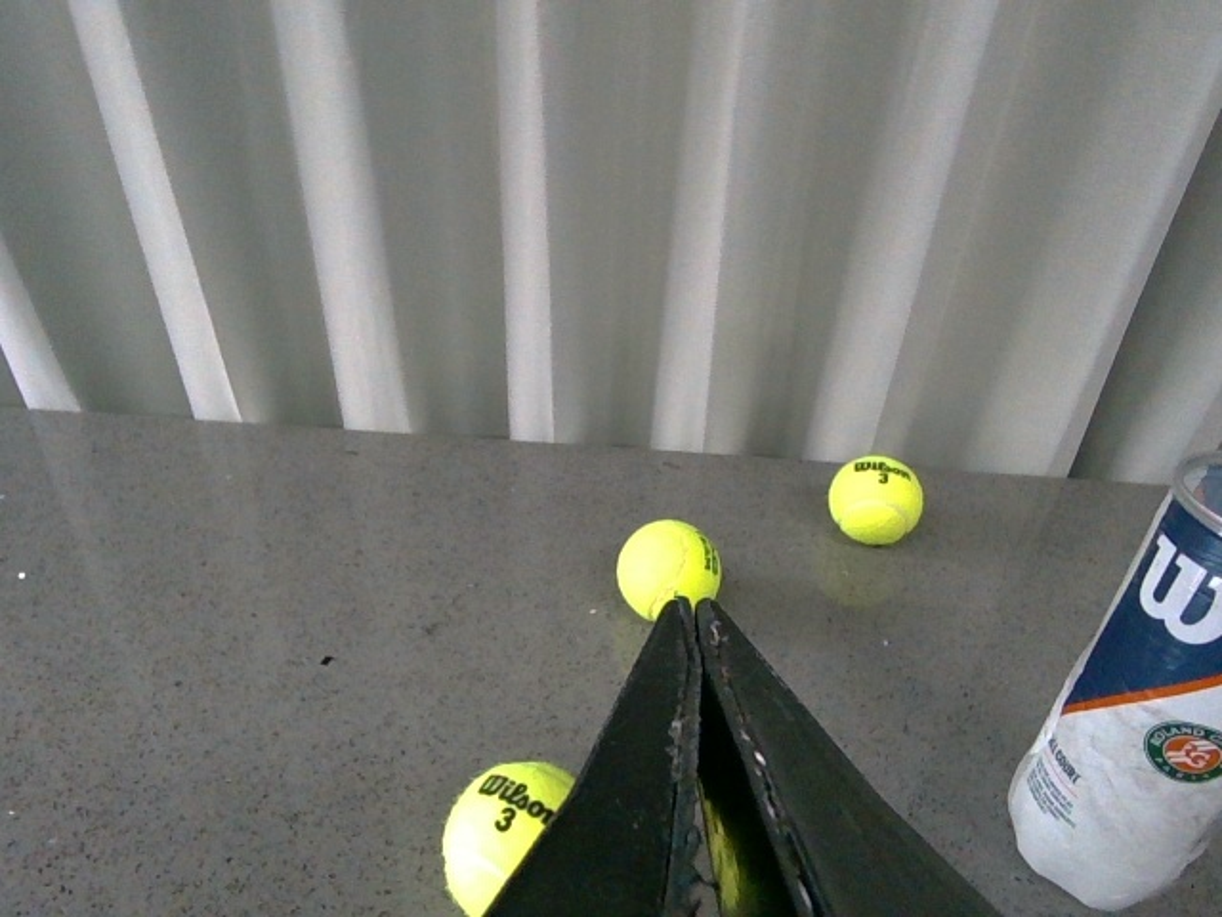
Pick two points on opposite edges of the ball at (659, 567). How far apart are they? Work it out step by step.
True size ≈ 6.4 cm
Opposite edges: (620, 583), (714, 547)
Apparent size = √((714 − 620)² + (583 − 547)²) = 101 px
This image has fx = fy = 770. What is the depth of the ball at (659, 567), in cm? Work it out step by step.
Distance from the camera = focal length × true size ÷ apparent size = 770 × 6.4 ÷ 101 = 48.8 cm
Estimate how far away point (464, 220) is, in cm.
62.8
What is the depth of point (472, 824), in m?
0.312
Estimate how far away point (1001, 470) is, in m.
0.707
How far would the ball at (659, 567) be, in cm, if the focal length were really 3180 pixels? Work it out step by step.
Distance from the camera = focal length × true size ÷ apparent size = 3180 × 6.4 ÷ 101 = 201.5 cm
